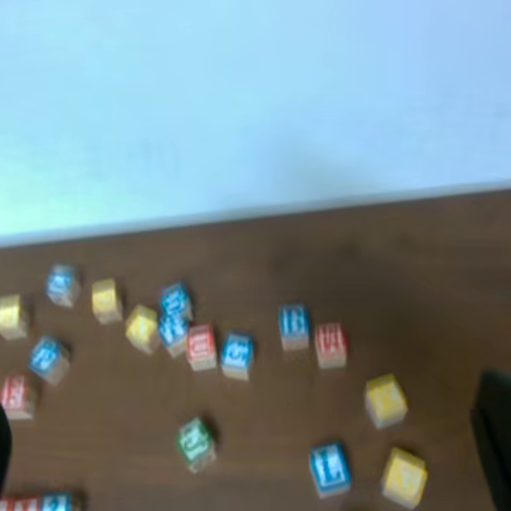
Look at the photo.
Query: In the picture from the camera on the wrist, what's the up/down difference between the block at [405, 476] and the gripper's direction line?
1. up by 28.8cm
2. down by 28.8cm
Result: 2.
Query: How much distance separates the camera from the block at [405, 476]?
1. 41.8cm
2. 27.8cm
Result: 1.
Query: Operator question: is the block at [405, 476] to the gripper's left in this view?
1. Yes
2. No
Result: 2.
